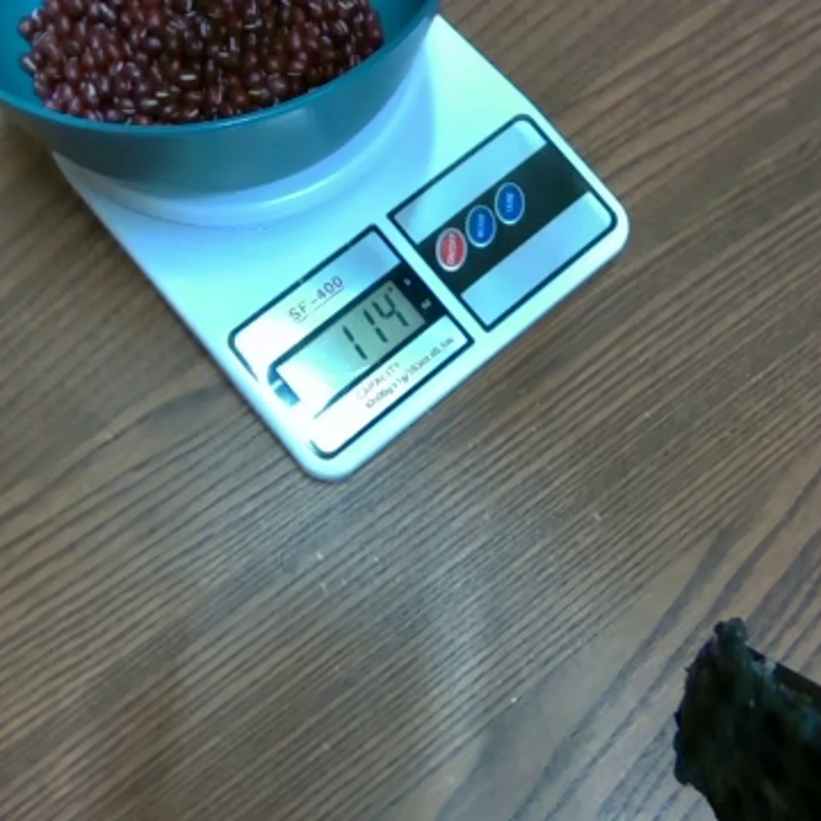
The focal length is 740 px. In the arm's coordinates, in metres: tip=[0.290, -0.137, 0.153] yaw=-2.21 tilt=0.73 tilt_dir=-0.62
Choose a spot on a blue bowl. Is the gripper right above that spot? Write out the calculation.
Blue bowl: at (224, 156)
Spot straight below the gripper: (352, 643)
Error right in the picture ≈ -0.034 m
Error up in the picture ≈ 0.128 m
Picture right, in the arm's axes = (cos(yaw), sin(yaw)) = (cos(-2.21), sin(-2.21)) = (-0.597, -0.803)
Picture up, in the arm's axes = (-sin(yaw), cos(yaw)) = (0.803, -0.597)
Move = error right * picture right + error up * picture up = -0.034 * (-0.597, -0.803) + 0.128 * (0.803, -0.597) = (0.123, -0.049) m
Target = tip + move = (0.290, -0.137) + (0.123, -0.049) = (0.413, -0.186) m
Distance to move = sqrt(0.123^2 + (-0.049)^2) = 0.132 m
Lined up (within 0.02 m)? 0.132 >= 0.02, so no
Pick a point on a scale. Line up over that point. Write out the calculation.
Scale: at (352, 277)
Spot straight below the gripper: (352, 643)
Error right in the picture ≈ -0.001 m
Error up in the picture ≈ 0.124 m
Picture right, in the arm's axes = (cos(yaw), sin(yaw)) = (cos(-2.21), sin(-2.21)) = (-0.597, -0.803)
Picture up, in the arm's axes = (-sin(yaw), cos(yaw)) = (0.803, -0.597)
Move = error right * picture right + error up * picture up = -0.001 * (-0.597, -0.803) + 0.124 * (0.803, -0.597) = (0.100, -0.073) m
Target = tip + move = (0.290, -0.137) + (0.100, -0.073) = (0.390, -0.210) m
Distance to move = sqrt(0.100^2 + (-0.073)^2) = 0.124 m
Lined up to begin with (within 0.02 m)? 0.124 >= 0.02, so no
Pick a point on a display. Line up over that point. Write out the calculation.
Display: at (377, 322)
Spot straight below the gripper: (352, 643)
Error right in the picture ≈ 0.009 m
Error up in the picture ≈ 0.107 m
Picture right, in the arm's axes = (cos(yaw), sin(yaw)) = (cos(-2.21), sin(-2.21)) = (-0.597, -0.803)
Picture up, in the arm's axes = (-sin(yaw), cos(yaw)) = (0.803, -0.597)
Move = error right * picture right + error up * picture up = 0.009 * (-0.597, -0.803) + 0.107 * (0.803, -0.597) = (0.081, -0.071) m
Target = tip + move = (0.290, -0.137) + (0.081, -0.071) = (0.371, -0.208) m
Distance to move = sqrt(0.081^2 + (-0.071)^2) = 0.108 m
Lined up to begin with (within 0.02 m)? 0.108 >= 0.02, so no
